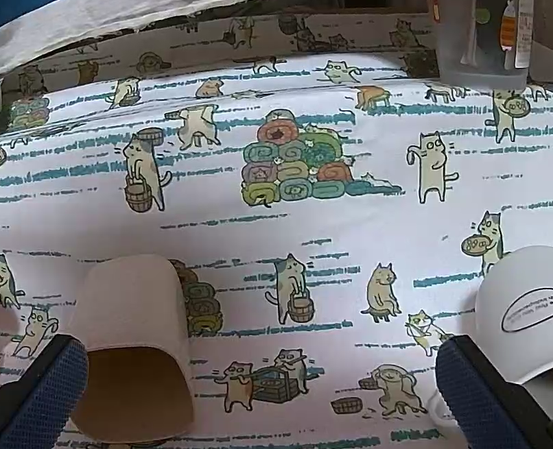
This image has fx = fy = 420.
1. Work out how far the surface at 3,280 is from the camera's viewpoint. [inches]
11.4
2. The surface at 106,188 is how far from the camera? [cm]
26.7
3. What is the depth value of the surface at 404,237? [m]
0.296
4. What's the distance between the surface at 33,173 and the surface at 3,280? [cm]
10.3
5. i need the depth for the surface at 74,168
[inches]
10.3
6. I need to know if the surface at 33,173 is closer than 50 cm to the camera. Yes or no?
Yes.
